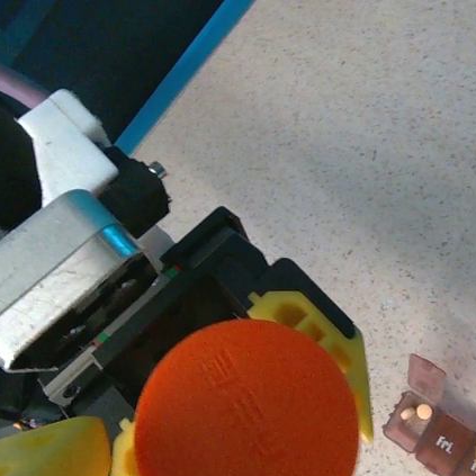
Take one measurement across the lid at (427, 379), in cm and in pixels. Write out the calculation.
Actual size ≈ 2.8 cm
Edges: (408, 366), (443, 391)
Size in pixels = sqrt((443 - 408)^2 + (391 - 366)^2) = 43 px
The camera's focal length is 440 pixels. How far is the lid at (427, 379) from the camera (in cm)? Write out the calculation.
Distance = focal length * actual size / size in pixels = 440 * 2.8 / 43 = 28.7 cm
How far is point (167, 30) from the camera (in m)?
0.66
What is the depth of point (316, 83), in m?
0.51
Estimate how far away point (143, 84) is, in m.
0.69
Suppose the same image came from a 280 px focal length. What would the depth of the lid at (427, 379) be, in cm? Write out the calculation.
Distance = focal length * actual size / size in pixels = 280 * 2.8 / 43 = 18.2 cm
